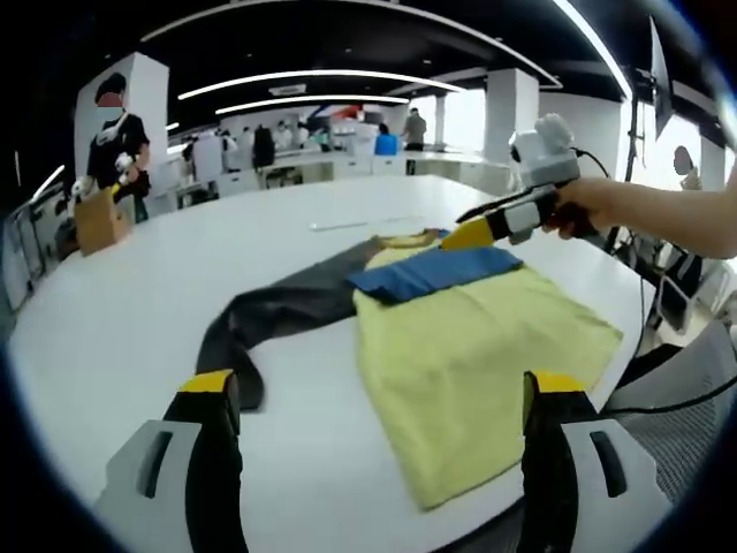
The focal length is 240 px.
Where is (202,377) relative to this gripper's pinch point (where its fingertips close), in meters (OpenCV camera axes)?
(-0.076, -0.004, -0.045)

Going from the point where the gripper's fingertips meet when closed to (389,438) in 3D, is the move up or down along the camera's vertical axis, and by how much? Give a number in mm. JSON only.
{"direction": "down", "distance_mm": 86}

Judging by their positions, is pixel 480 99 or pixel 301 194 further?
pixel 480 99

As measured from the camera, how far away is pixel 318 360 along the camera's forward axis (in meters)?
0.240

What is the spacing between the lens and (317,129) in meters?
5.016

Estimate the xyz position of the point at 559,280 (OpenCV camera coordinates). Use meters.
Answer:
(0.333, 0.016, 0.365)

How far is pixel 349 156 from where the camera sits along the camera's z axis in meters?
2.361

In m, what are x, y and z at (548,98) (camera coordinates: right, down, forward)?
(3.261, -3.343, 2.934)

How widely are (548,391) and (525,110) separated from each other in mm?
4754

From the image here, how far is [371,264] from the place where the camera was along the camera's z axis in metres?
0.399

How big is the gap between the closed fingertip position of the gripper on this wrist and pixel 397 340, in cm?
13.8

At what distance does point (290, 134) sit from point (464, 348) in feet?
20.589

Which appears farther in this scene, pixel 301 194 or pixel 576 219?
pixel 301 194

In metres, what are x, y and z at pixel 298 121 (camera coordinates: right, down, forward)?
(-1.980, -3.693, 4.954)

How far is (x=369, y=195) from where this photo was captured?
2.705 feet

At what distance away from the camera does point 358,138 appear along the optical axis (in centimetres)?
227.4

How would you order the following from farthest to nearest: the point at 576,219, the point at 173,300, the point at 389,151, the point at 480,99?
1. the point at 480,99
2. the point at 389,151
3. the point at 173,300
4. the point at 576,219

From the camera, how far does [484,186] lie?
3019mm

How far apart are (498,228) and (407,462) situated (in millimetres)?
217

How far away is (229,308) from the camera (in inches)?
11.05

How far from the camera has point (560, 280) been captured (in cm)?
36.5

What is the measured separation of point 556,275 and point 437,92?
641.9 centimetres

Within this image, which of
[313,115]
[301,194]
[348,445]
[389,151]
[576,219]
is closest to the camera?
[348,445]

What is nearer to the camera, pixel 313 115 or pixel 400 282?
pixel 400 282

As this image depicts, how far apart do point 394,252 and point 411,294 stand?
12.6cm

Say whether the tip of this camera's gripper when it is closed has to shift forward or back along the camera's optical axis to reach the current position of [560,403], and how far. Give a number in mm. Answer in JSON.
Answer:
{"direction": "back", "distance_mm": 62}

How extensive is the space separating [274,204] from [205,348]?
645 millimetres
